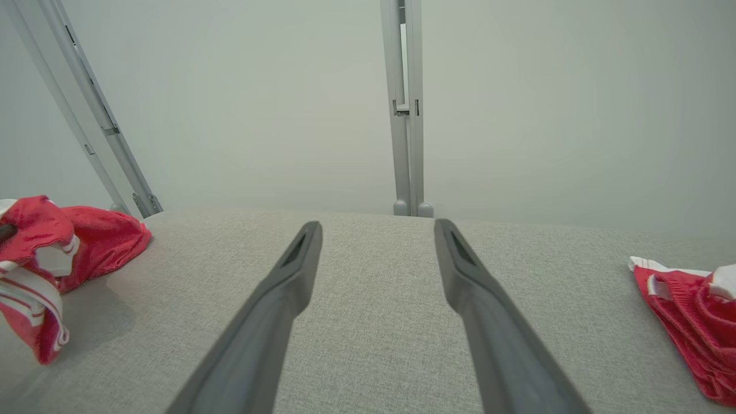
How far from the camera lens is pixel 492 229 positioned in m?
0.41

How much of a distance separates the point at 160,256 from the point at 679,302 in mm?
614

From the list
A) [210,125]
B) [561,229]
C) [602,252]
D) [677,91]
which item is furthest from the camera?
[210,125]

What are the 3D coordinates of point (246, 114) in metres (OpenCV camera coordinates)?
(-0.342, -0.253, 0.787)

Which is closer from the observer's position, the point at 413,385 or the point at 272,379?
the point at 272,379

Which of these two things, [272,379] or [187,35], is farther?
[187,35]

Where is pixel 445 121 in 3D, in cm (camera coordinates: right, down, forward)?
(16.8, -18.7, 62.8)

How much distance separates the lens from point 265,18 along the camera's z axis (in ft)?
2.12

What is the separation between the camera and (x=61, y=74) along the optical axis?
81.0cm

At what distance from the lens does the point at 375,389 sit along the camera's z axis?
0.734ft

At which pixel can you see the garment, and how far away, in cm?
(87, 241), 39.8 cm

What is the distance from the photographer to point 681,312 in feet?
0.74

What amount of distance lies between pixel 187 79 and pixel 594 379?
1.02 m

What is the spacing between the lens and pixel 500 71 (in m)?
0.55

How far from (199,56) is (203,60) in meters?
0.01

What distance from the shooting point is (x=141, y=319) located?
0.32 m

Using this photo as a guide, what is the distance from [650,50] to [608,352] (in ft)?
1.74

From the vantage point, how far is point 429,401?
0.21 m
